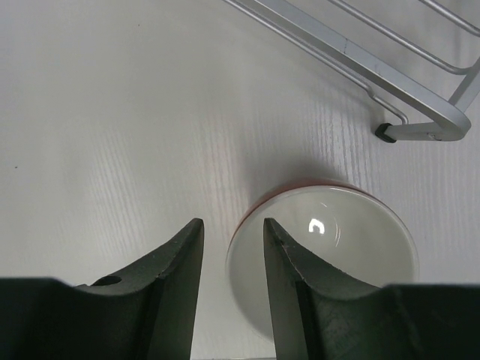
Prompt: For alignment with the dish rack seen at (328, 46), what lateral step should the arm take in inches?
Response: Right: 1.7 inches

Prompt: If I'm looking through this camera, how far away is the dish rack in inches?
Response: Roughly 5.1 inches

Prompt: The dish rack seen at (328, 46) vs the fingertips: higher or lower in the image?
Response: Higher

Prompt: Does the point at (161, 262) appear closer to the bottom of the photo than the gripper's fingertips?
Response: Yes

